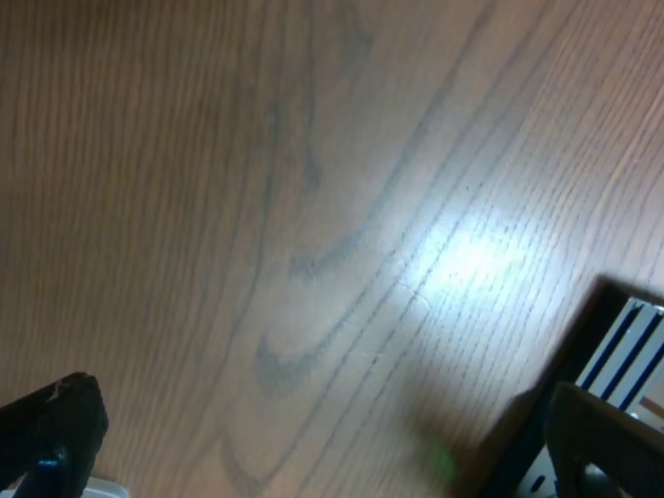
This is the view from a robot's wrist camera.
Q1. So is point (x=553, y=308) further from the camera than 0.2 meters, would you say? Answer yes or no.
A1. Yes.

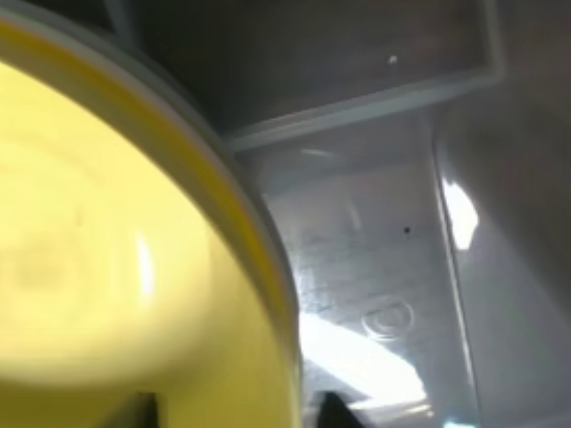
Q2. So is point (x=362, y=254) further from the camera than 0.08 meters, would you say? Answer yes or no.
A2. Yes.

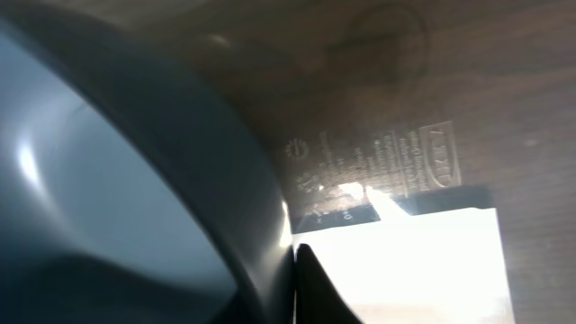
Q3. So is point (x=388, y=103) further from the camera than 0.08 meters, would you say? Answer yes or no.
A3. Yes.

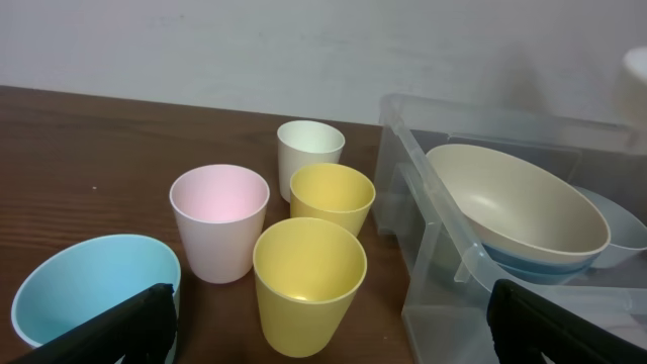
Q4. So is point (x=181, y=177) further from the camera than 0.2 meters, would you say? Answer yes or no.
A4. Yes.

